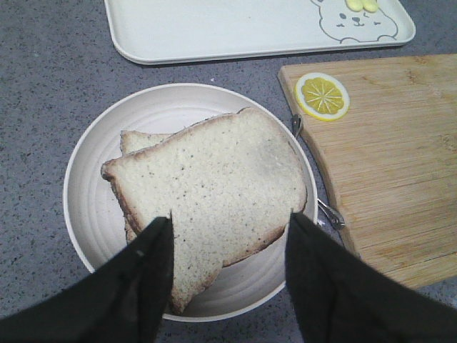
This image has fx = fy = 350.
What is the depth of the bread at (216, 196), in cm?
24.6
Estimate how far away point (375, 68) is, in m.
0.396
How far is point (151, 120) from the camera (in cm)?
31.6
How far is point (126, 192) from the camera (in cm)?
23.4
